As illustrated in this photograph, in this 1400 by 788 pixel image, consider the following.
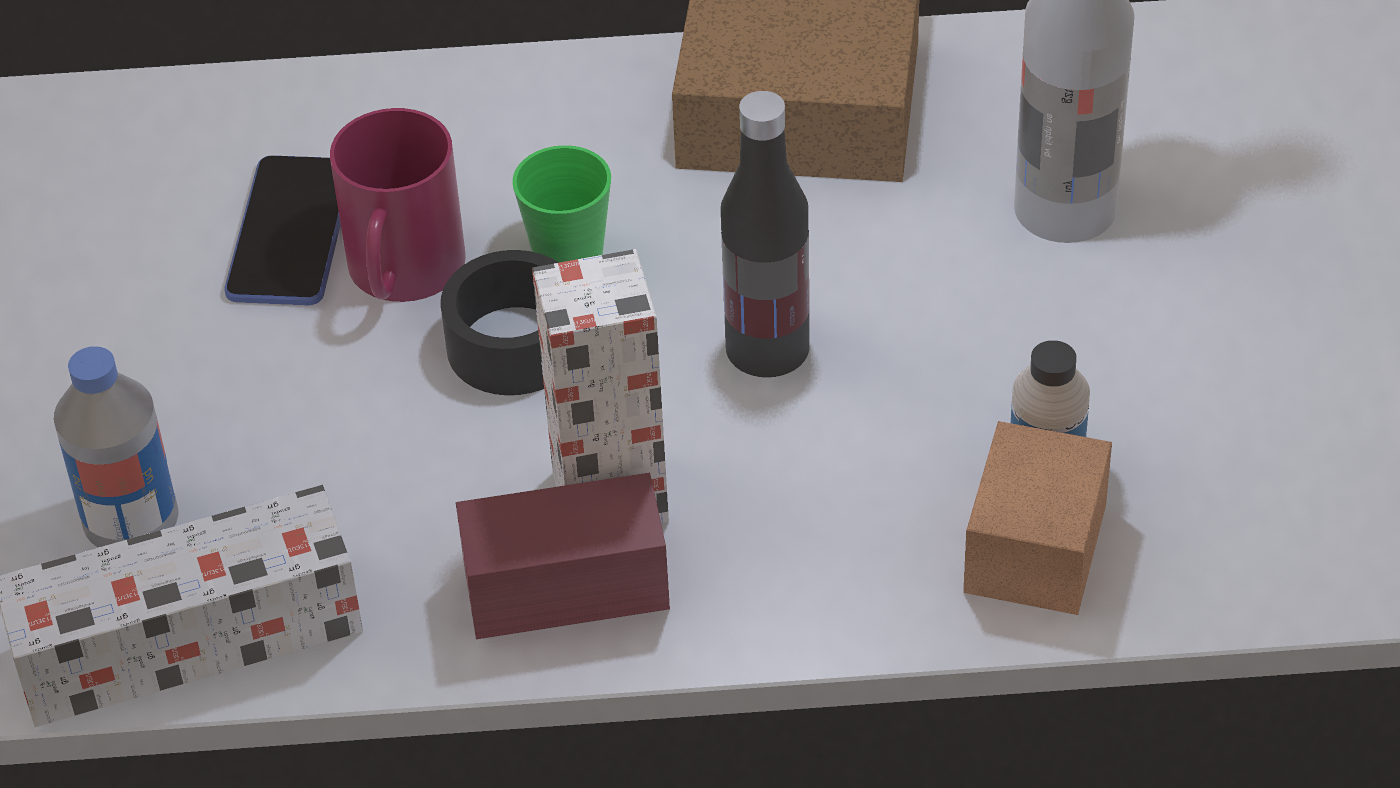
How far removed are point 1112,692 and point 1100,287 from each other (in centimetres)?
81.4

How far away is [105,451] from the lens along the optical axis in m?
2.050

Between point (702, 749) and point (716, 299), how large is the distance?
0.798 metres

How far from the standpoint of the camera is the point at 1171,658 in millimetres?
2041

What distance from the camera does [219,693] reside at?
2043mm

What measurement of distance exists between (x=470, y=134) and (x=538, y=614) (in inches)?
19.22

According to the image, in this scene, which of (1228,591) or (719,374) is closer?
(1228,591)

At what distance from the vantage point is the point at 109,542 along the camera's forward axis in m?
2.119

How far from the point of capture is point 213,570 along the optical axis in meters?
2.018

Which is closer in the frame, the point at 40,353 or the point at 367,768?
the point at 40,353

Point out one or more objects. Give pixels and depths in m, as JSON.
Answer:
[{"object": "mug", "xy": [401, 222], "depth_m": 2.221}]

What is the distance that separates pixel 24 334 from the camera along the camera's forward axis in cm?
227.0

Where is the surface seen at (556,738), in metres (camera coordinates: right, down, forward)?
(-0.136, 0.327, 2.973)

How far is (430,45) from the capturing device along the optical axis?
3653 mm

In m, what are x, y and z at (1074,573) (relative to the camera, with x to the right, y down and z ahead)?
(0.243, 0.116, 2.034)

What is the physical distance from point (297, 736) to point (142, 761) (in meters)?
0.974

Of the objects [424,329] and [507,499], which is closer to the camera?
[507,499]

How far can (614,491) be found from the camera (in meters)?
2.063
